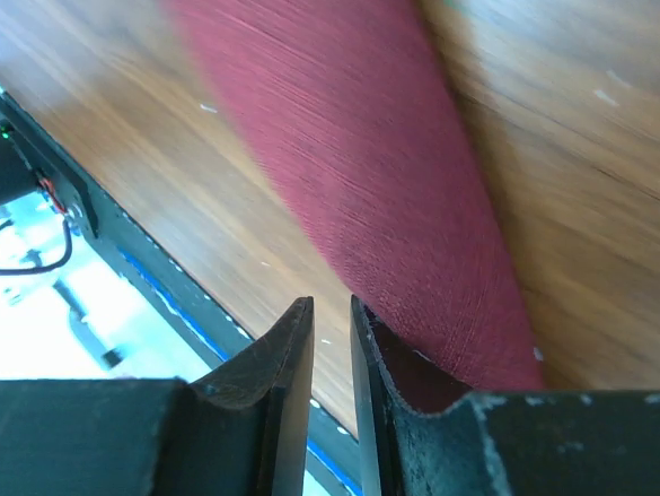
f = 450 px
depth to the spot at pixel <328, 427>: 0.282m.
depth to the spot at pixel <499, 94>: 0.099m.
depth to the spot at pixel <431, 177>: 0.107m.
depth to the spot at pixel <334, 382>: 0.244m.
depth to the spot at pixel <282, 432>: 0.062m.
